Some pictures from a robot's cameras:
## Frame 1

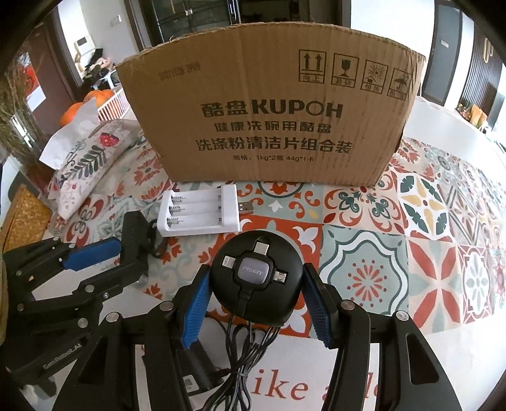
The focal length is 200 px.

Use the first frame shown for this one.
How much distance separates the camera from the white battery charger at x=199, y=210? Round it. 17 cm
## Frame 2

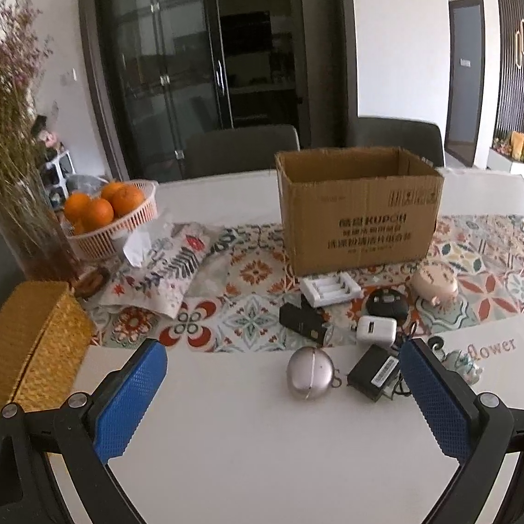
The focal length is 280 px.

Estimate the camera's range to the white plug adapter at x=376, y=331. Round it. 29 cm
